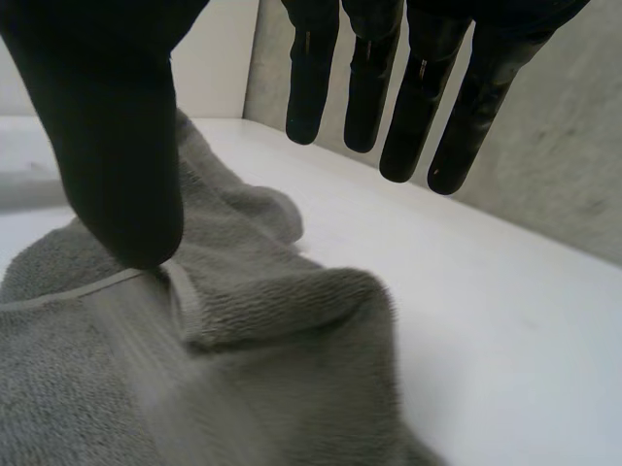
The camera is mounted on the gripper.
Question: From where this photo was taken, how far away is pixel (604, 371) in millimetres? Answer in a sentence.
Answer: From the lens, pixel (604, 371) is about 360 millimeters away.

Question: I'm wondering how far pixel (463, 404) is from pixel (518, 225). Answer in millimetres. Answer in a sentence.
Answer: A straight line from pixel (518, 225) to pixel (463, 404) would be 468 millimeters long.

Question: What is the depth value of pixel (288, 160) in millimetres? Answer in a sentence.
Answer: Looking through the camera, pixel (288, 160) is about 713 millimeters away.

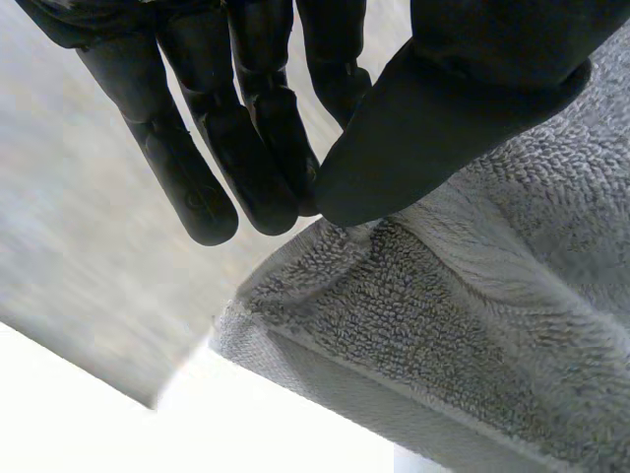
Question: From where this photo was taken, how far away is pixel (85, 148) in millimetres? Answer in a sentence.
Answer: From the lens, pixel (85, 148) is about 563 millimeters away.

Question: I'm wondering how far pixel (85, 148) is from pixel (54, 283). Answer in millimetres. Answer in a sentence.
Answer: A straight line from pixel (54, 283) to pixel (85, 148) would be 211 millimeters long.

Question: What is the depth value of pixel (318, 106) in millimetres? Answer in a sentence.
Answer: Looking through the camera, pixel (318, 106) is about 676 millimeters away.

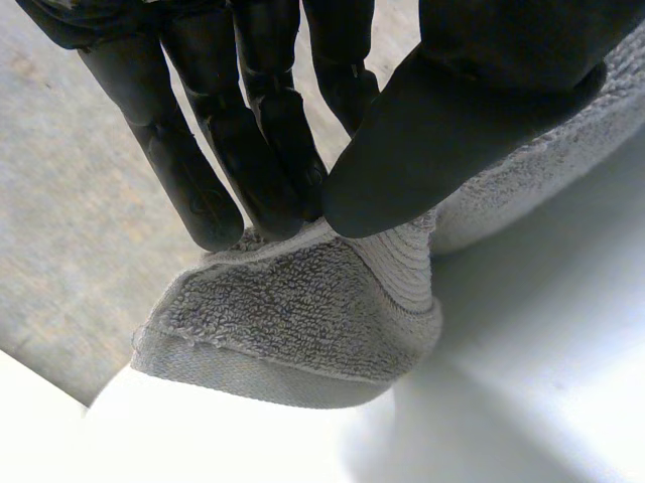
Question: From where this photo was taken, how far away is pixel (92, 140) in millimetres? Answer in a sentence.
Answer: From the lens, pixel (92, 140) is about 585 millimeters away.

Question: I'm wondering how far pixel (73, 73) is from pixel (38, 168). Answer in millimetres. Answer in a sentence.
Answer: A straight line from pixel (38, 168) to pixel (73, 73) would be 145 millimeters long.

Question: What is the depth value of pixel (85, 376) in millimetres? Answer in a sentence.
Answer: Looking through the camera, pixel (85, 376) is about 641 millimeters away.

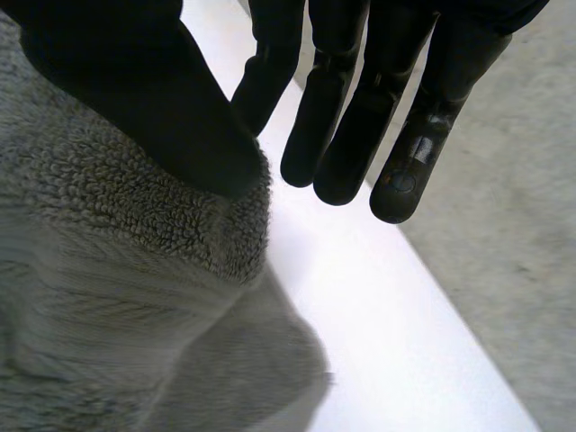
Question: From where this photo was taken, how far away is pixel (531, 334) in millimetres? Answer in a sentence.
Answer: From the lens, pixel (531, 334) is about 485 millimeters away.

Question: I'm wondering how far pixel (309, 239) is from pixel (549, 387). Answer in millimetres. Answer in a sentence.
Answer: A straight line from pixel (549, 387) to pixel (309, 239) would be 419 millimeters long.

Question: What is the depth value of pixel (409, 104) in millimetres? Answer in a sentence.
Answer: Looking through the camera, pixel (409, 104) is about 518 millimeters away.

